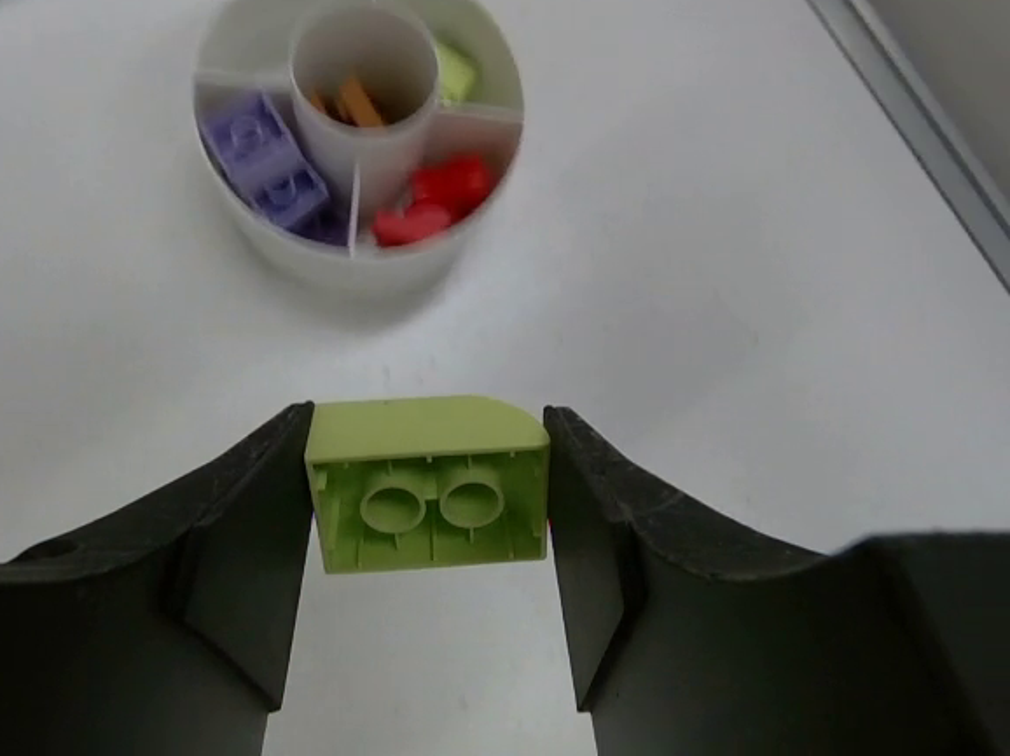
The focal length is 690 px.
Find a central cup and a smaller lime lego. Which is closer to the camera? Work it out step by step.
Central cup: at (364, 39), depth ~ 29.8 cm
Smaller lime lego: at (421, 481), depth ~ 13.2 cm
Compare the depths: 13.2 < 29.8
Closer: smaller lime lego
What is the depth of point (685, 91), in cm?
43.9
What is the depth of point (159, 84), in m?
0.38
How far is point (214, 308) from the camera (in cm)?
36.8
